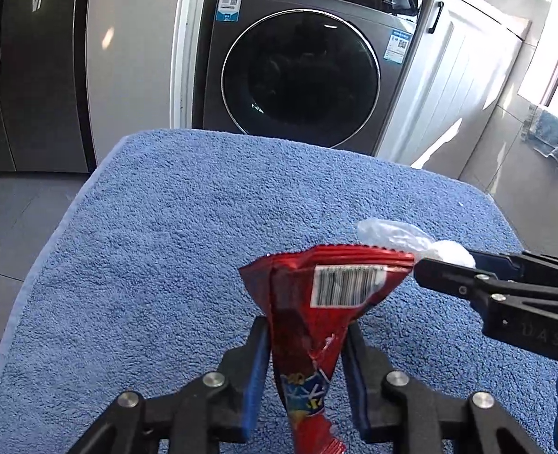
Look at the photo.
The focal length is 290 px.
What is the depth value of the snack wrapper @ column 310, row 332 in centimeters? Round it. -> Approx. 9 cm
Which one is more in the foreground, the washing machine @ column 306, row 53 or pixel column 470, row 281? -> Pixel column 470, row 281
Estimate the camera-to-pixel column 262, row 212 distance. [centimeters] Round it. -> Approx. 28 cm
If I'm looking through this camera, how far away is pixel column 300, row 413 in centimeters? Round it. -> Approx. 10 cm
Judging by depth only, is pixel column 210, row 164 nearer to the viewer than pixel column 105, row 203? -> Nope
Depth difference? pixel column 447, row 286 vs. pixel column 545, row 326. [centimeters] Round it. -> Approx. 7 cm
